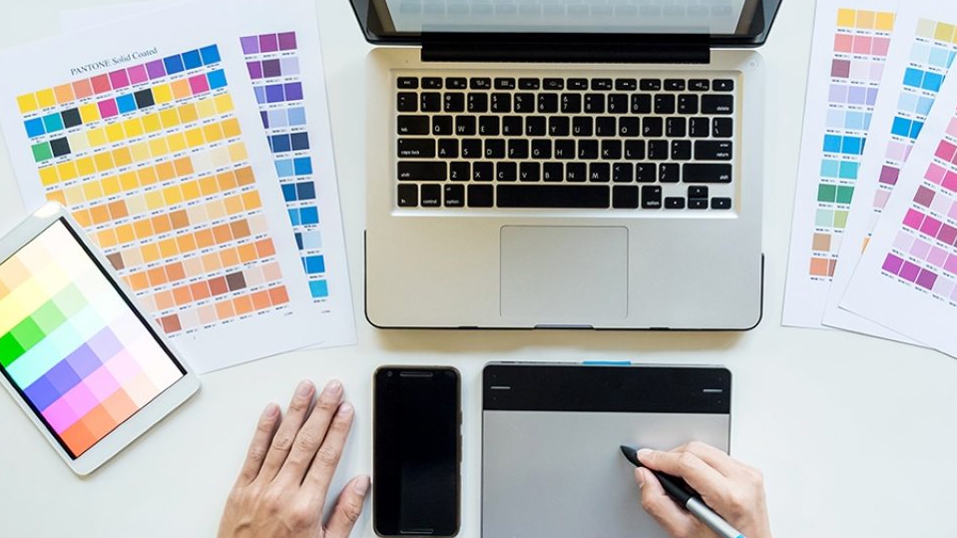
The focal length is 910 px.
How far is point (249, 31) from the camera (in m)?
0.776
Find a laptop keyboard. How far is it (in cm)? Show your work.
Location: (565, 142)
Opposite edges: (396, 142), (733, 144)
Apparent size = √((733 − 396)² + (144 − 142)²) = 337 px
Real size ≈ 27.8 cm
Distance = focal length × real size ÷ apparent size = 910 × 27.8 ÷ 337 = 75.1 cm
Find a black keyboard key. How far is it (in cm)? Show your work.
Location: (554, 197)
Opposite edges: (499, 197), (609, 197)
Apparent size = 609 − 499 = 110 px
Real size ≈ 9.1 cm
Distance = focal length × real size ÷ apparent size = 910 × 9.1 ÷ 110 = 75.3 cm
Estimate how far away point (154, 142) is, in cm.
77.7
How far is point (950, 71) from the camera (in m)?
0.782
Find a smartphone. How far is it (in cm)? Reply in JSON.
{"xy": [417, 452], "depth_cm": 77.8}
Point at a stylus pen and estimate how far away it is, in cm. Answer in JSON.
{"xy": [692, 502], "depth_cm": 69.8}
